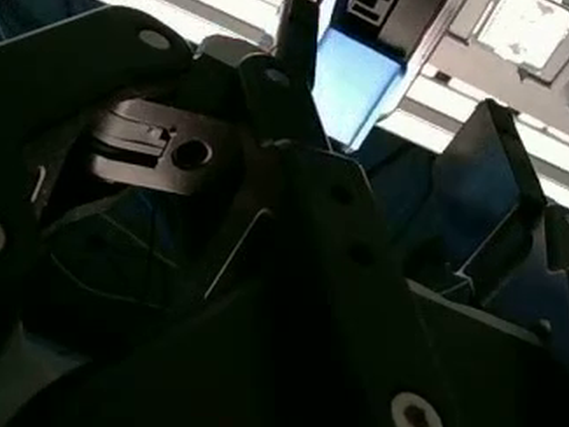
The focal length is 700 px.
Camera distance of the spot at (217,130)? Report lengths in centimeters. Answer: Approx. 10.6 cm
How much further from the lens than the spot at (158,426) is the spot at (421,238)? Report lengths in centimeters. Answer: Approx. 139.7 cm
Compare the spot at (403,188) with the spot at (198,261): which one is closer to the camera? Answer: The spot at (198,261)
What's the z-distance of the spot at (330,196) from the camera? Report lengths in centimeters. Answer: Approx. 8.7 cm
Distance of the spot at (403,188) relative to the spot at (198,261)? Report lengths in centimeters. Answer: Approx. 130.9 cm
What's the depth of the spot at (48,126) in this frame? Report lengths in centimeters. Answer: Approx. 8.4 cm
